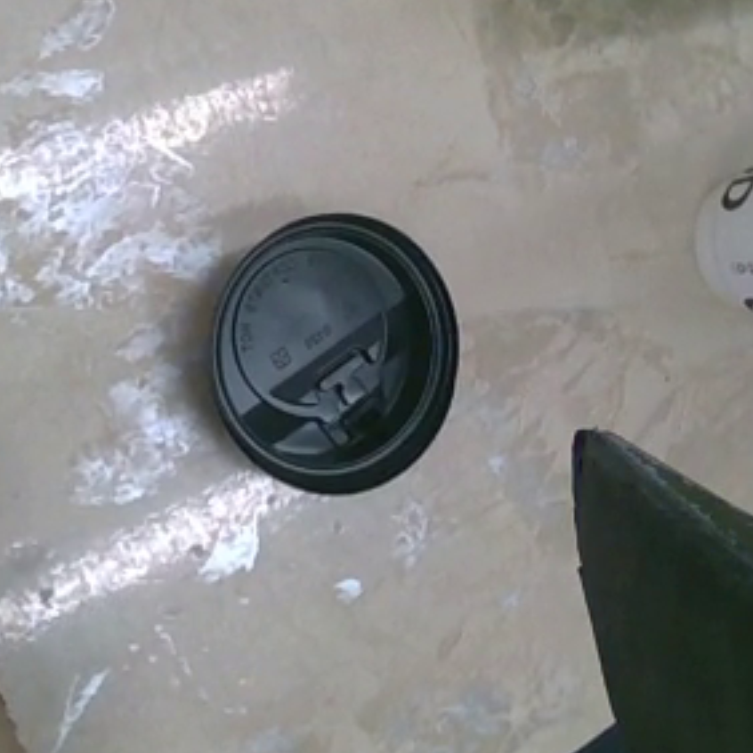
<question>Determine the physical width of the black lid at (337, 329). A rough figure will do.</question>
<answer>9 centimeters</answer>
